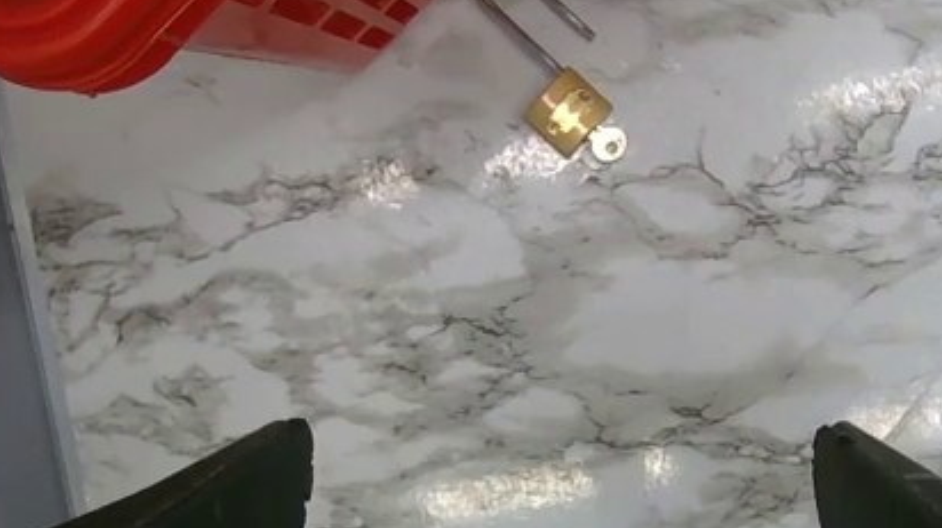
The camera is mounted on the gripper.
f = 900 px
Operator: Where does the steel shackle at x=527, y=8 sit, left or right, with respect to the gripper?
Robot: Going by the photo, left.
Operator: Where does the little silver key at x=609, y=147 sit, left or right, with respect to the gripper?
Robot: Going by the photo, right.
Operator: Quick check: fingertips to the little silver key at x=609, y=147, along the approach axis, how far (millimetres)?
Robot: 233 millimetres from the fingertips.
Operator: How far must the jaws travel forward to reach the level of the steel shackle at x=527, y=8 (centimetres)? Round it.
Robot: The steel shackle at x=527, y=8: 28 centimetres.
